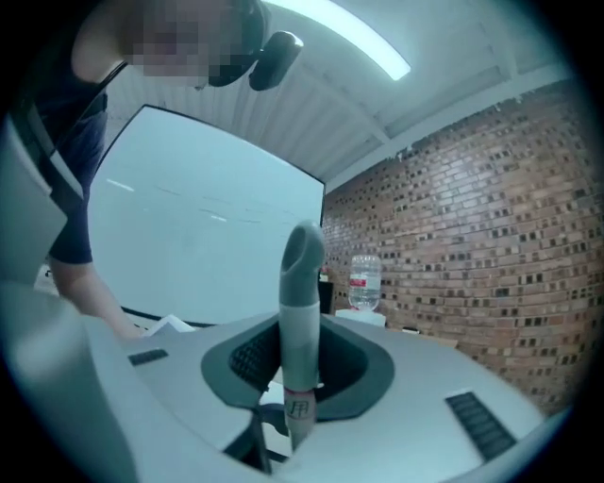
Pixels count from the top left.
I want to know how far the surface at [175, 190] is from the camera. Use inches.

18

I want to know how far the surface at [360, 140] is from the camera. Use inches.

67

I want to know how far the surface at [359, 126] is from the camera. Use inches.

59

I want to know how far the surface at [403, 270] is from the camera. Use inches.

41

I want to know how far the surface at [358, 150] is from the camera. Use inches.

74

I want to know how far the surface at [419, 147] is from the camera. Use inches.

41

